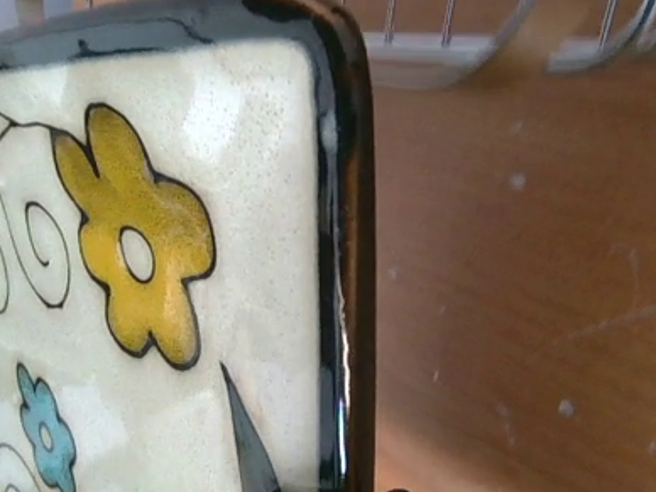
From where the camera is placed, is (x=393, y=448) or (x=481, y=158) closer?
(x=481, y=158)

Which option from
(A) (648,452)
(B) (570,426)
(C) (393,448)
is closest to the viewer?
(A) (648,452)

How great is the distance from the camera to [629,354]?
8.07 inches

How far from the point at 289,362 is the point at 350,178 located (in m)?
0.027

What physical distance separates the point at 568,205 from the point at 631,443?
79 mm

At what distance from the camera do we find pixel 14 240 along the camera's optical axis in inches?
6.47

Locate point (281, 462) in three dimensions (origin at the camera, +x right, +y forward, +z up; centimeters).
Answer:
(-0.7, 9.2, -3.1)

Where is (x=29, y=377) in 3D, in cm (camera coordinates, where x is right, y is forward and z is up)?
(-8.1, 17.6, -3.6)

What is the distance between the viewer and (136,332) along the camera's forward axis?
12.7 centimetres

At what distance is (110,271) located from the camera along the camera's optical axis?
13.0 centimetres

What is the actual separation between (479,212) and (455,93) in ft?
0.154

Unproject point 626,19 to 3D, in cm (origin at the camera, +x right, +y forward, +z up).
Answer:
(9.0, 20.5, 6.8)

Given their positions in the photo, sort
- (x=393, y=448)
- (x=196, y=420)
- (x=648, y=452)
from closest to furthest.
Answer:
(x=196, y=420), (x=648, y=452), (x=393, y=448)

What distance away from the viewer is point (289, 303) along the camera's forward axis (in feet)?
0.284

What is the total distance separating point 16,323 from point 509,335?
164 mm

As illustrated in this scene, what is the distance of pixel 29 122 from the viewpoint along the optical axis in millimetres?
141

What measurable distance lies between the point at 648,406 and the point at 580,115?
0.094 meters

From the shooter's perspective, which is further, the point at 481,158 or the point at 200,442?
the point at 481,158

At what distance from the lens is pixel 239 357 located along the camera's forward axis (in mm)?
99

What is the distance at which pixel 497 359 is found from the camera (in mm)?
245

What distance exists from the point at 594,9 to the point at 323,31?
0.553 ft

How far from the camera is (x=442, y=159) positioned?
265 millimetres

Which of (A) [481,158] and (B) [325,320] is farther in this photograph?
(A) [481,158]
